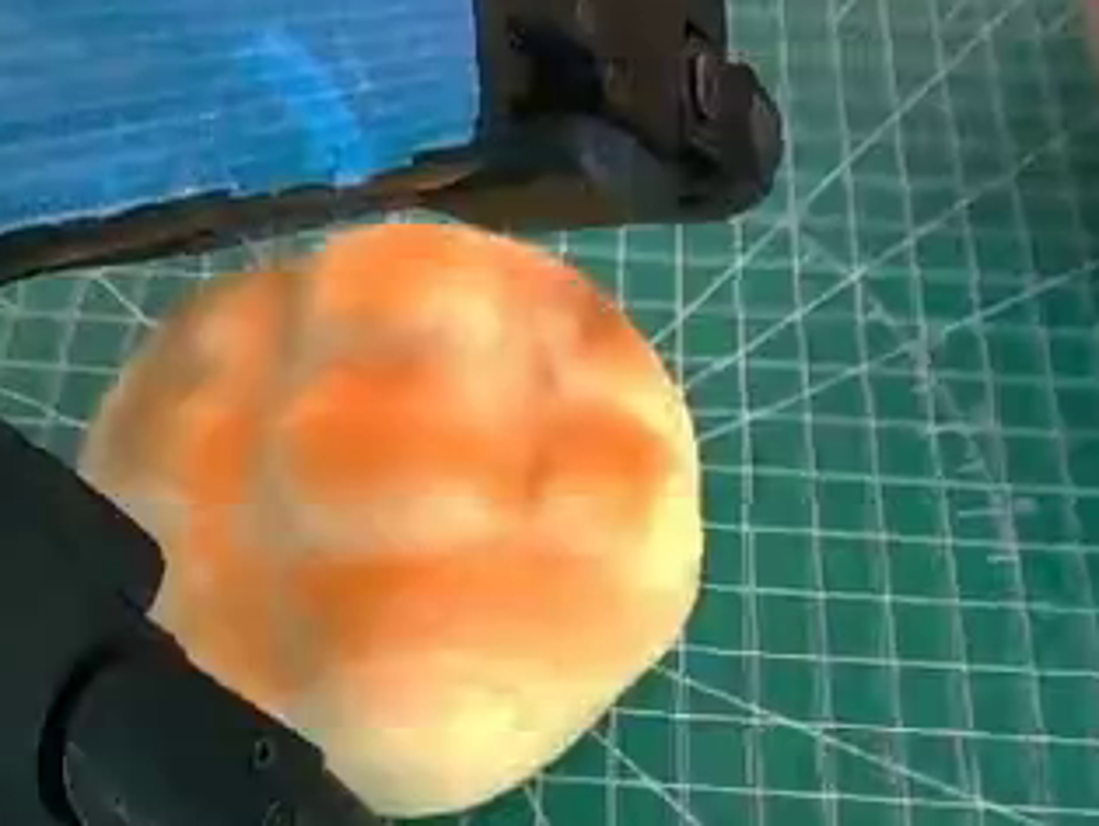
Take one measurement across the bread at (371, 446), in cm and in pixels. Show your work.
Real size ~ 7.0 cm
Edge pixels: (210, 285), (618, 694)
Size in the image = sqrt((618 - 210)**2 + (694 - 285)**2) = 578 px
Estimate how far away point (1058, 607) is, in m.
0.192
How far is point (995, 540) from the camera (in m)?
0.197
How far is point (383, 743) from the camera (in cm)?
14.5
